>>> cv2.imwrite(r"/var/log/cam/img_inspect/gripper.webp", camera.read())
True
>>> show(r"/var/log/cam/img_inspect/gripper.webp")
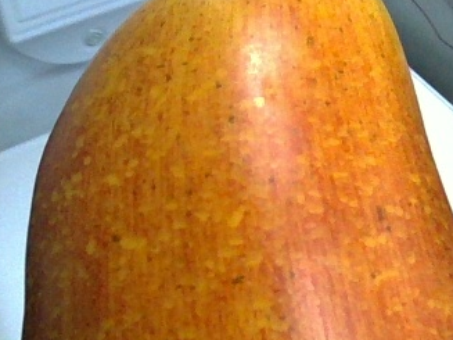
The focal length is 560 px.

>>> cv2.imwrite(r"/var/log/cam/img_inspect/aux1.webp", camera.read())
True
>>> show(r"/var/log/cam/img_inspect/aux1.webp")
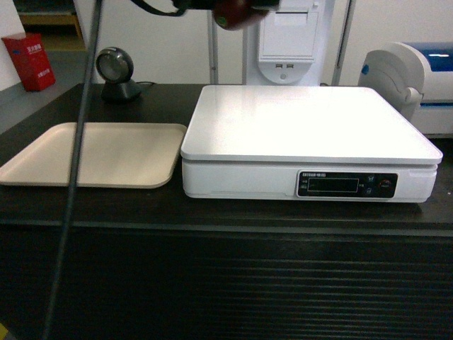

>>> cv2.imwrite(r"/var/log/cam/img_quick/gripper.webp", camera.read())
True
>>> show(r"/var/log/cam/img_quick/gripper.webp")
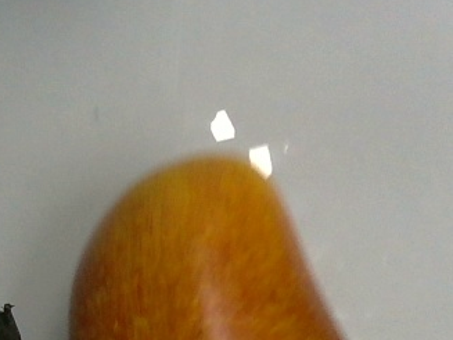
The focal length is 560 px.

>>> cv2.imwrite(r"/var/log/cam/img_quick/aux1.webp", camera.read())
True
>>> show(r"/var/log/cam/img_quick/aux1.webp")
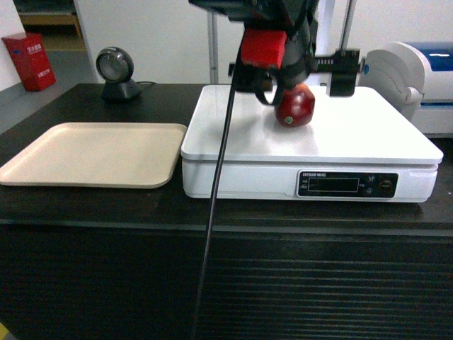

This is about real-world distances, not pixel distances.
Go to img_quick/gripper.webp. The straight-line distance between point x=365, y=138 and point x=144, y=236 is 10.9 cm.
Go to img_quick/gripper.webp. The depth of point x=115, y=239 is 12.0 cm.
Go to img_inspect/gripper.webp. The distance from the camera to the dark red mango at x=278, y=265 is 5.6 cm.
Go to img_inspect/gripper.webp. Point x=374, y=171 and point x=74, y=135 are 3.6 cm apart.
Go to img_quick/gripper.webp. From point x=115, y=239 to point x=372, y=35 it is 14.4 cm.
